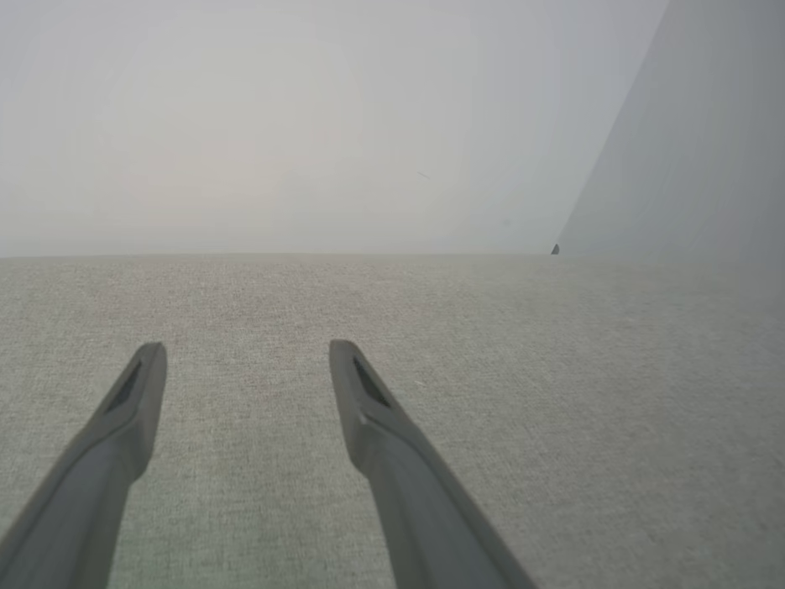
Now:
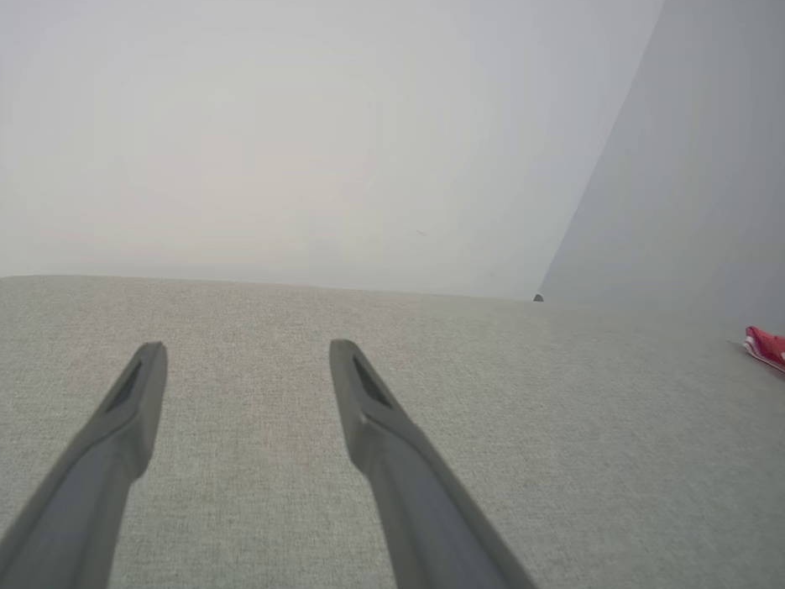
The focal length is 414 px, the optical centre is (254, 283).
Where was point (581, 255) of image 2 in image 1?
[612, 192]
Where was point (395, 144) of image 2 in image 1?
[390, 59]
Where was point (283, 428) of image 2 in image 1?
[250, 526]
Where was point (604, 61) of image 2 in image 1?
out of view
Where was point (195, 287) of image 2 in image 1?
[129, 268]
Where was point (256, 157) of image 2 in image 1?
[211, 85]
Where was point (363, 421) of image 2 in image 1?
on the gripper
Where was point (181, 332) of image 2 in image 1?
[97, 344]
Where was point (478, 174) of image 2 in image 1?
[494, 94]
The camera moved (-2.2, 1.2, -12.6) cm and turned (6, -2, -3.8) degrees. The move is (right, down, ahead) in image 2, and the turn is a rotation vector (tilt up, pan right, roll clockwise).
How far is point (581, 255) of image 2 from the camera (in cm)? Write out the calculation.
Match in image 1: (612, 192)
Lens distortion: too large to triangulate
Depth by eye ≈ 67.2 cm
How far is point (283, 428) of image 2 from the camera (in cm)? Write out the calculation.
Match in image 1: (250, 526)
Lens distortion: small
Without the rotation = (250, 526) rotated by (-6, 2, 3.8) degrees = (246, 588)
Parallax in y = 588 − 428 = 160 px
Pixels from centre = 588 − 283 = 305 px
Depth = (focal length × move down − pixels from centre × move ahead) / parallax = (414 × 1.2 − 305 × (-12.6)) / 160 = (496.8 − (-3843)) / 160 = 4339.8 / 160 = 27.1 cm
